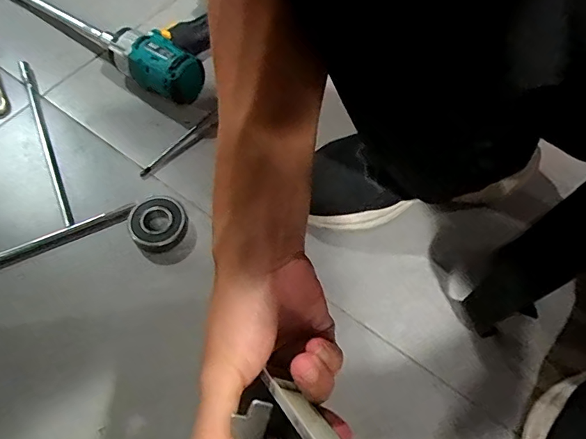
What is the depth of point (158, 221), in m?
0.467
